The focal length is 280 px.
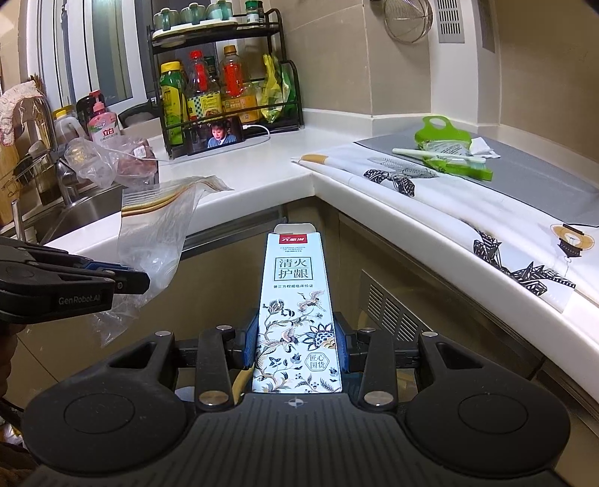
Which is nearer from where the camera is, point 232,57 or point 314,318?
point 314,318

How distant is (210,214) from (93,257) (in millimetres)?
188

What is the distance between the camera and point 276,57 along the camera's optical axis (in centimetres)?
77.5

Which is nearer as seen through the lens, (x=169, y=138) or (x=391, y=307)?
(x=391, y=307)

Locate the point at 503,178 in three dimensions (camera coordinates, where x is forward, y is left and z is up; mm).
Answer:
(358, -337, 118)

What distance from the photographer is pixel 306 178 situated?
1.403 feet

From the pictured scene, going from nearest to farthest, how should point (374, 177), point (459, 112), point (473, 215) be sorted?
point (473, 215)
point (374, 177)
point (459, 112)

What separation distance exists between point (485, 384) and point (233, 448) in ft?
0.200

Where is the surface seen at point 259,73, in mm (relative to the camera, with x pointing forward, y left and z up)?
(824, 133, 608)

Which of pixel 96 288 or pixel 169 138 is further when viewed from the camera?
pixel 169 138

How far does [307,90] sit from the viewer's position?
2.443 feet

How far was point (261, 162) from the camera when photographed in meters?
0.520

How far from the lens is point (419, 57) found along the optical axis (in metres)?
0.541

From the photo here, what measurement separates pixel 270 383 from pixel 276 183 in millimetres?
344

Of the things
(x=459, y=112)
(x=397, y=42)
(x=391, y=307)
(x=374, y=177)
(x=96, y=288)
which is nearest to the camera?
(x=96, y=288)

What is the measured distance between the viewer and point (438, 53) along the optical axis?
1.719ft

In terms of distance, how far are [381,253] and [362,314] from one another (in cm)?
15.6

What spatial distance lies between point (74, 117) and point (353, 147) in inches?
33.43

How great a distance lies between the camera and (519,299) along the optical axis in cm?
17.1

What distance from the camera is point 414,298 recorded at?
1.094ft

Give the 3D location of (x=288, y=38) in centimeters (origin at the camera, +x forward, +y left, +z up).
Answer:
(69.7, 3.1, 66.4)

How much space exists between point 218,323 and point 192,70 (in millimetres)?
661

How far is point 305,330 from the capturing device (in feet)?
0.411
